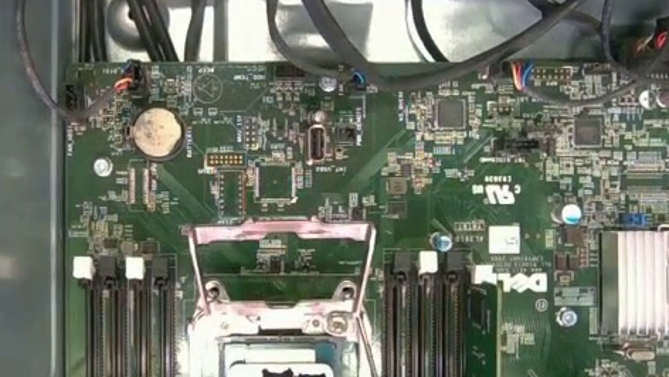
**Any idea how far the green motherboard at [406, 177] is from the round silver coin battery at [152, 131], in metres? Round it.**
0.11 metres

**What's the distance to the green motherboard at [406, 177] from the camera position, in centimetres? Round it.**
24 centimetres

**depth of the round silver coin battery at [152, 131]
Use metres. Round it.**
0.23 metres

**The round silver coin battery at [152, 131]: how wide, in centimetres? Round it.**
2 centimetres

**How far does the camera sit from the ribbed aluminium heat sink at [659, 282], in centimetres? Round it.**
23 centimetres

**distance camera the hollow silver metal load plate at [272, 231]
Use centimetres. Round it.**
24 centimetres

